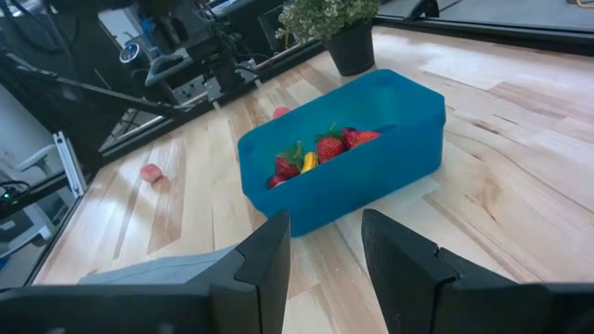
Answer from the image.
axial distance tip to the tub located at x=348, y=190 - 5.7 inches
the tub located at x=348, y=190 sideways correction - right by 1.3 inches
